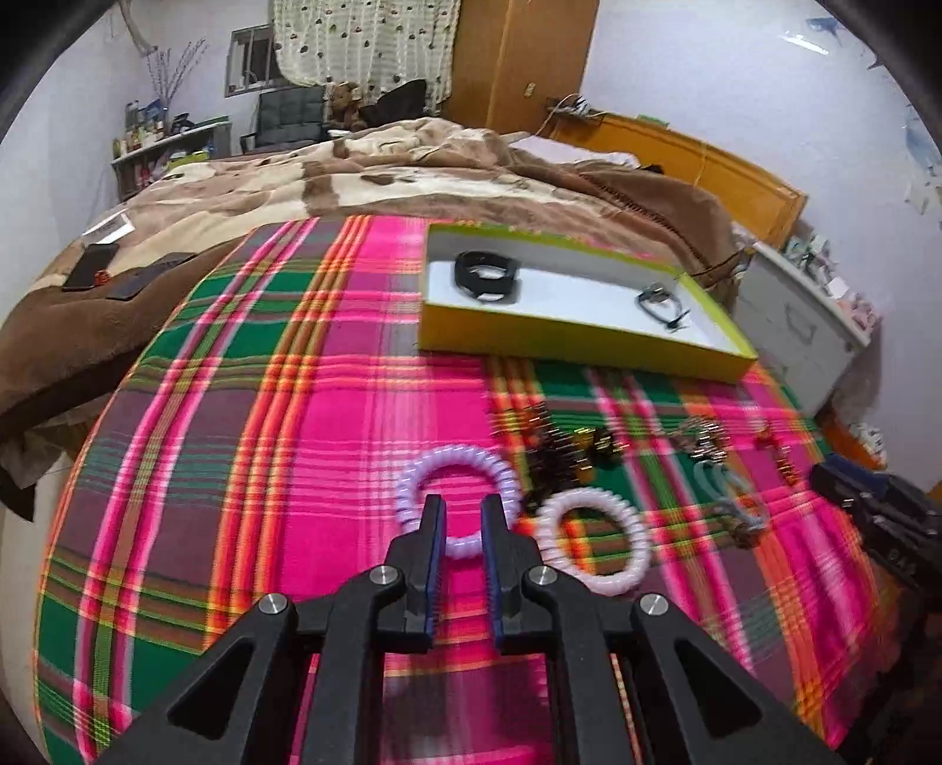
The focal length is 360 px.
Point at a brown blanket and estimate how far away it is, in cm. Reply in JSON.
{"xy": [331, 179], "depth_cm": 65.2}
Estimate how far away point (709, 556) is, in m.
0.15
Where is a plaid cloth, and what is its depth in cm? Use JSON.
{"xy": [236, 471], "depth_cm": 14.1}
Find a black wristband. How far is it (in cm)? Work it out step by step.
Pixel: (469, 280)
Opposite edges: (454, 270), (515, 281)
Size in pixels = sqrt((515 - 454)^2 + (281 - 270)^2) = 62 px
Physical size ≈ 4.7 cm
Depth = focal length * physical size / size in pixels = 360 * 4.7 / 62 = 27.3 cm
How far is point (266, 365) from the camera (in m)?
0.19
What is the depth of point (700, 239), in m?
0.71
